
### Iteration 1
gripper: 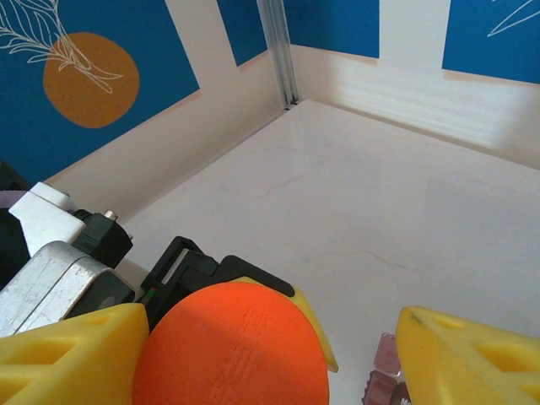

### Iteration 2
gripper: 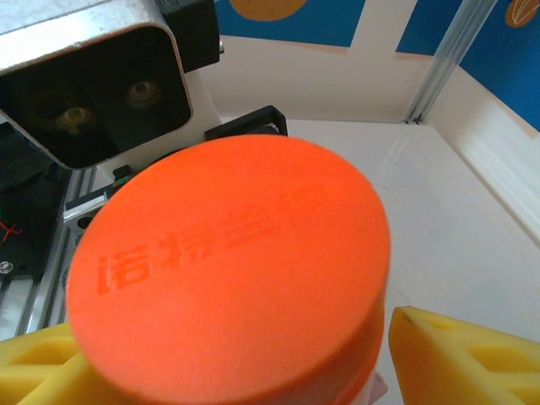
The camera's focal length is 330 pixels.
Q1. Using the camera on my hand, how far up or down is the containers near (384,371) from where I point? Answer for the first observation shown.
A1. 9.8 inches down.


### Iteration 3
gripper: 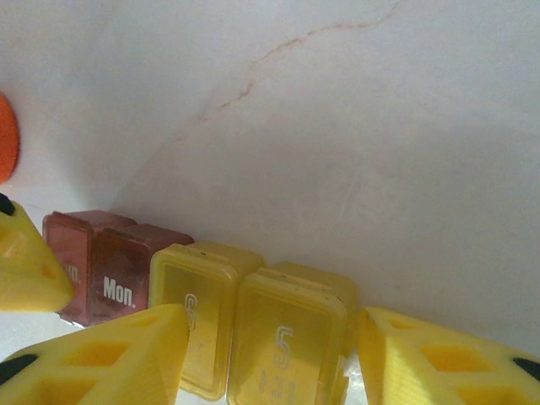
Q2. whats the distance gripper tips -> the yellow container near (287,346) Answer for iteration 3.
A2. 0.5 inches.

